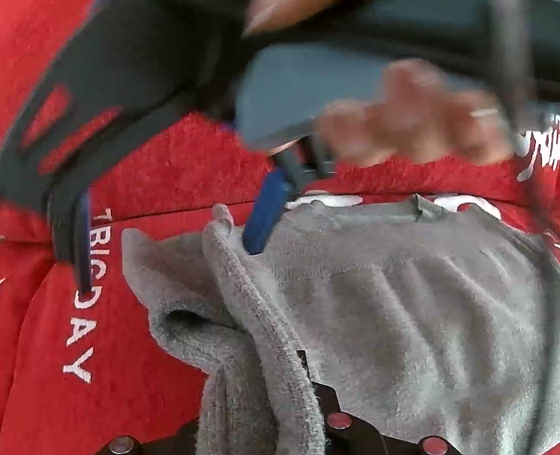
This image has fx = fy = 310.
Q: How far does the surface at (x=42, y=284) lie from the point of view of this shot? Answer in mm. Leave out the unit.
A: 289
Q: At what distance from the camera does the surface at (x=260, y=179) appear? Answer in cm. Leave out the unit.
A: 31.6
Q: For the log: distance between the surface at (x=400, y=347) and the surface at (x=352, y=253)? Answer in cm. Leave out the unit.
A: 10.4
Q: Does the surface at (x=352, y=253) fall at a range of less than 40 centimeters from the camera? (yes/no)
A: yes
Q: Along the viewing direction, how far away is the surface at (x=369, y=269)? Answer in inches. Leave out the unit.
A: 10.1
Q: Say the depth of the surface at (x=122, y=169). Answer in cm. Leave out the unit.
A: 28.1
